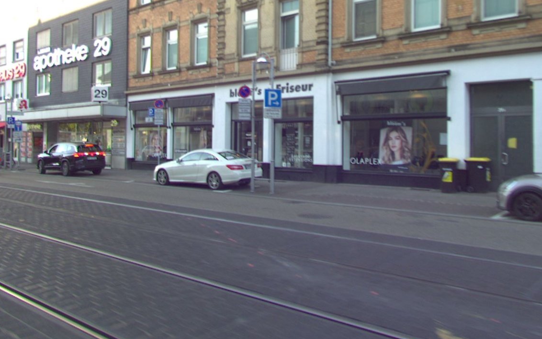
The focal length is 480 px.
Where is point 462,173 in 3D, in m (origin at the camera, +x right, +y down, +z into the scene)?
(5.99, 0.11, 15.32)

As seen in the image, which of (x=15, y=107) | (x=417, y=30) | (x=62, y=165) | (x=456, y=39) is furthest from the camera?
(x=15, y=107)

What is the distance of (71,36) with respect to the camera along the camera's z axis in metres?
30.9

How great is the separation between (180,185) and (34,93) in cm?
2234

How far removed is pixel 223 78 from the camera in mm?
21624

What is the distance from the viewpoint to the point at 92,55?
95.7 ft

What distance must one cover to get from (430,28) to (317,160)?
761 cm

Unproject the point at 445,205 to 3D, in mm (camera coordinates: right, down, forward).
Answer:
(4727, 925, 13368)

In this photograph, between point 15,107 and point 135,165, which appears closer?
point 135,165

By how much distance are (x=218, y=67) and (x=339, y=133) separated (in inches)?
278

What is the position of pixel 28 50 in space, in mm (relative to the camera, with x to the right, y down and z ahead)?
(-18283, -8727, 34699)

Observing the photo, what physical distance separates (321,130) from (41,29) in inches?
995

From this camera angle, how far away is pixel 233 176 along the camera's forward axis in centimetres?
1630

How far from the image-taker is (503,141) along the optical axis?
49.3 ft

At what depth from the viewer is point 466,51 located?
49.6 ft

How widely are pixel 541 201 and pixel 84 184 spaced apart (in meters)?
16.5

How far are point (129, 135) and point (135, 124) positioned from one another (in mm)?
681

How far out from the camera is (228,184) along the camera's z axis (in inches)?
646

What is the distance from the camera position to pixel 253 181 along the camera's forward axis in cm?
1602

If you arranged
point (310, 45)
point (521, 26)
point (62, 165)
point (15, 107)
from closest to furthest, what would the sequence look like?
point (521, 26) < point (310, 45) < point (62, 165) < point (15, 107)

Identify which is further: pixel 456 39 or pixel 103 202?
pixel 456 39

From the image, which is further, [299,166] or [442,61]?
[299,166]

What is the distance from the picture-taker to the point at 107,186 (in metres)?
19.0
